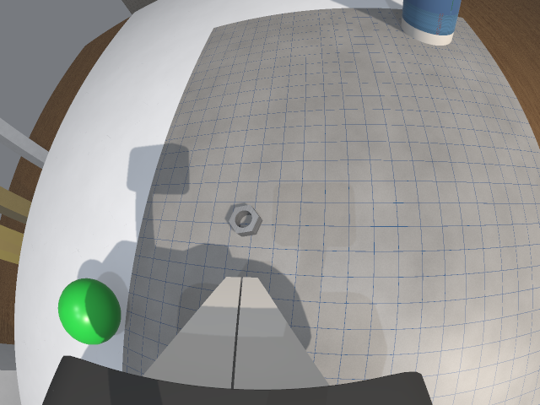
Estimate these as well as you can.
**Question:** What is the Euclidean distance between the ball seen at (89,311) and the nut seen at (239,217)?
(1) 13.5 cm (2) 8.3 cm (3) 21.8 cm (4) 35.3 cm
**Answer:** (1)

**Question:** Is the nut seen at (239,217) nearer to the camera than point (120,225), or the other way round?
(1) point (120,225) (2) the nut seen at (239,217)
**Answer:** (2)

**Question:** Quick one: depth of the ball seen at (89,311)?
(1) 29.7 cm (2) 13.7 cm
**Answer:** (2)

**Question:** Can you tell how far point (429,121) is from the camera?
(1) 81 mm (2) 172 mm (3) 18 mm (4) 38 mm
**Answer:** (2)

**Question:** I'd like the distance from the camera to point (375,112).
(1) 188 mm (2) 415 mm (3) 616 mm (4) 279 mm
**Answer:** (1)

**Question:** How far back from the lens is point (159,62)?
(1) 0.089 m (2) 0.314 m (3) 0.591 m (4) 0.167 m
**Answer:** (2)

